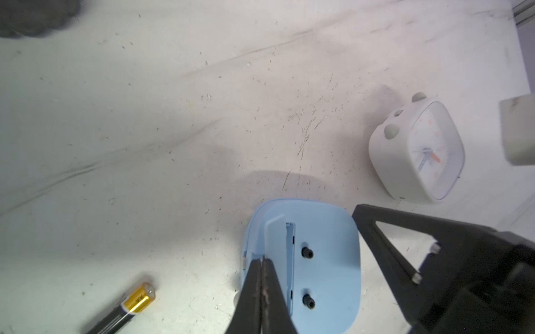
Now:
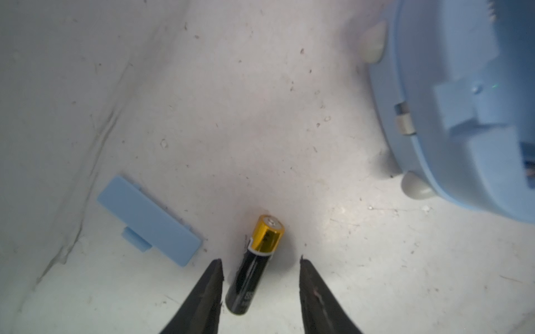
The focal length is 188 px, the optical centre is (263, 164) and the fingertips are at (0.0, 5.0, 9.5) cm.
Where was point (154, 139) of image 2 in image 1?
[107, 195]
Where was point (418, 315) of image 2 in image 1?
out of view
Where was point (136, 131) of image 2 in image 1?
[99, 184]
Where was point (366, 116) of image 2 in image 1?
[236, 248]
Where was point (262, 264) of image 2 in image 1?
[123, 320]
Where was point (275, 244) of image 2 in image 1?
[142, 308]
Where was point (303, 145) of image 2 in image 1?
[197, 247]
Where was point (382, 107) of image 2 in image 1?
[243, 248]
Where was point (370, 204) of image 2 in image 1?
[217, 304]
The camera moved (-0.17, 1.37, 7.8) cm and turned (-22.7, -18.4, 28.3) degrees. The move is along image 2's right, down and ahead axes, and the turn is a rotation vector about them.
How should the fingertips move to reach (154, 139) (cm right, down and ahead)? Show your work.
In image 1: (107, 195)
Lens distortion: small
With the camera's turn undone = (107, 195) rotated by (22.7, 18.4, -28.3) degrees = (202, 167)
Shift in x = 202 - 154 = 48 px
Pixels from centre = 202 - 263 = -61 px
Depth = (focal length * move right - pixels from centre * move ahead) / shift = (188 * (-0.17) - (-61) * 7.8) / 48 = (-31.96 - (-475.8)) / 48 = 443.84 / 48 = 9.2 cm
Right of the camera = (x - centre x) * depth / focal length = (154 - 263) * 9.2 / 188 = -5.3 cm
Down from the camera = (y - centre y) * depth / focal length = (139 - 164) * 9.2 / 188 = -1.2 cm
From the fingertips = (right, down, depth) - fingertips = (-5.3, -1.2, 9.2) - (0.0, 5.0, 9.5) = (-5.3, -6.2, -0.3) cm
Between the fingers? no
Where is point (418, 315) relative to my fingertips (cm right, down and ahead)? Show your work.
In image 1: out of view, so can't triangulate
Estimated depth: about 10.5 cm
Right of the camera: about 8.7 cm
Down from the camera: about 7.9 cm
From the fingertips = (right, down, depth) - fingertips = (8.7, 7.9, 10.5) - (0.0, 5.0, 9.5) = (8.7, 2.9, 1.0) cm
Between the fingers? no
